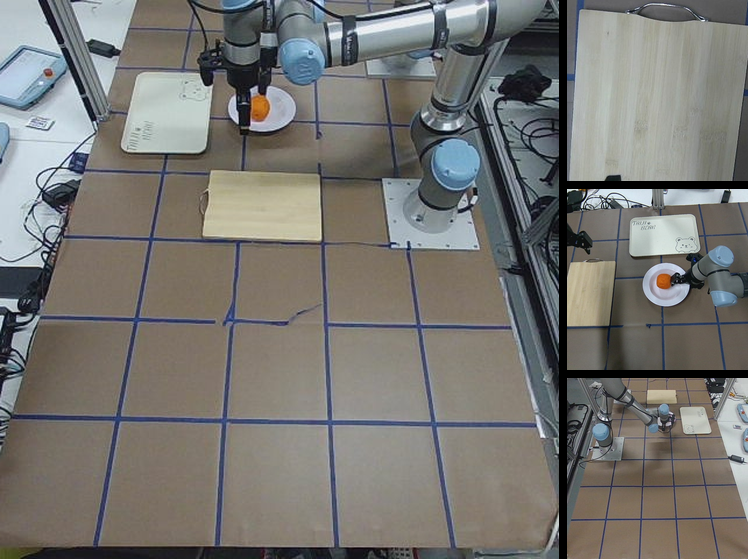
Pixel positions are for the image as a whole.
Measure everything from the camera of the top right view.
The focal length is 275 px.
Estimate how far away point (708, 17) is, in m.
0.39
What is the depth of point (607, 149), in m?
0.41
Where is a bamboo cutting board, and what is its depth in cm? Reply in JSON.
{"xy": [663, 118], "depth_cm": 40.0}
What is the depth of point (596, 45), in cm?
39.2
